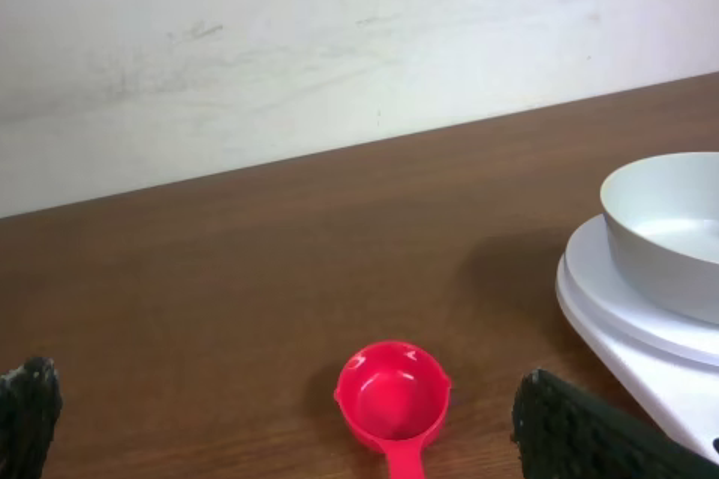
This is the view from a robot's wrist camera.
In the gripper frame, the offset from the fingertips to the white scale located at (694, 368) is 199 mm to the right, 100 mm down and 113 mm forward.
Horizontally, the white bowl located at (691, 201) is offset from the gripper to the right.
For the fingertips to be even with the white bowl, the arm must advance 210 mm.
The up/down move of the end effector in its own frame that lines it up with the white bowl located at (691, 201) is 52 mm down.
